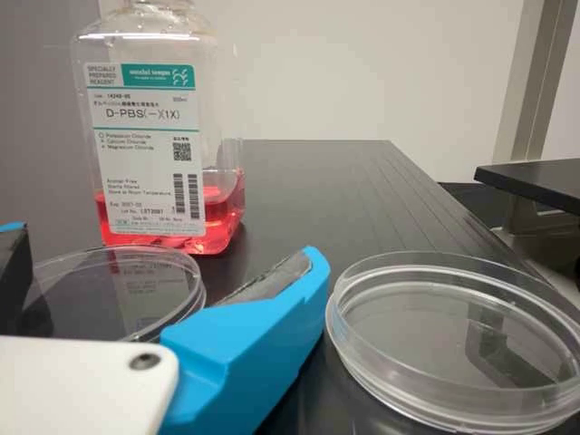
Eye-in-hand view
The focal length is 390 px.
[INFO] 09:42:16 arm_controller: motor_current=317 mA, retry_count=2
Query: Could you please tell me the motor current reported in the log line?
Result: The log line reports a motor current of 317 mA.
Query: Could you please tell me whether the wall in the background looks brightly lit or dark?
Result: The pale wall in the background looks fairly brightly lit.
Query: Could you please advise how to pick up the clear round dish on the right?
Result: Gently, by its outer rim.
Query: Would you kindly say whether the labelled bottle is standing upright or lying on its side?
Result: The labelled bottle is standing upright.
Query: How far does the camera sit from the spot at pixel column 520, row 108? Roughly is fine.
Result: 14 inches
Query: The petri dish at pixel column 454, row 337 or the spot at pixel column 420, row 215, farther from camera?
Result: the spot at pixel column 420, row 215
